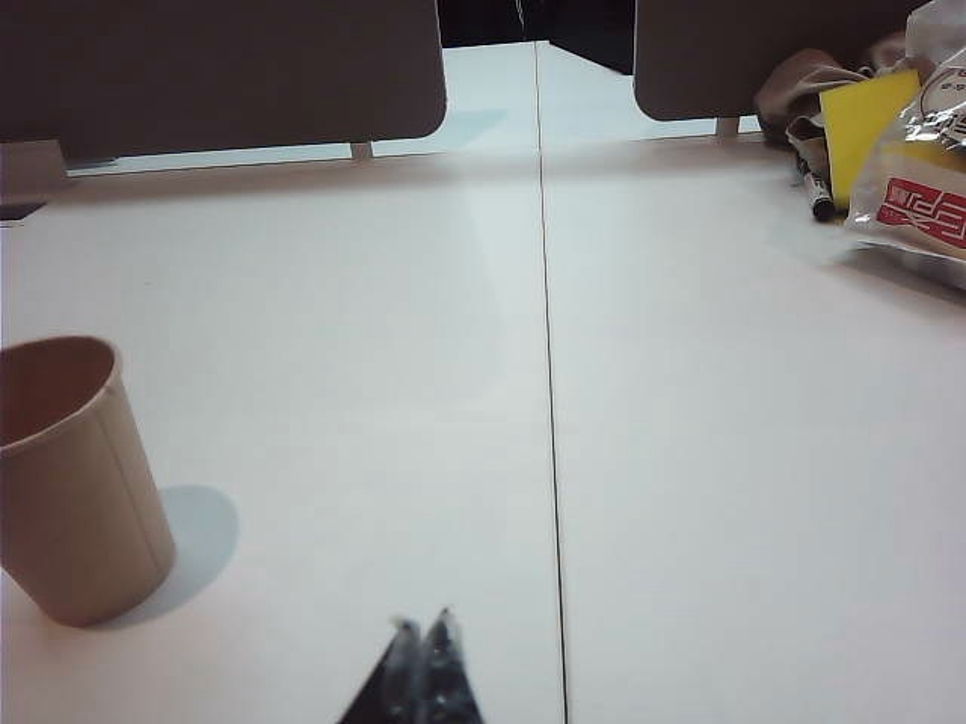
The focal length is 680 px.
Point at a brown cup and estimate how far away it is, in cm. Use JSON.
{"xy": [74, 480], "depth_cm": 23.2}
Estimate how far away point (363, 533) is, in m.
0.30
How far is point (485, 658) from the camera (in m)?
0.24
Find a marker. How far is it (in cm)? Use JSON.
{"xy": [815, 190], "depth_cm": 56.7}
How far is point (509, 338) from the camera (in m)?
0.43
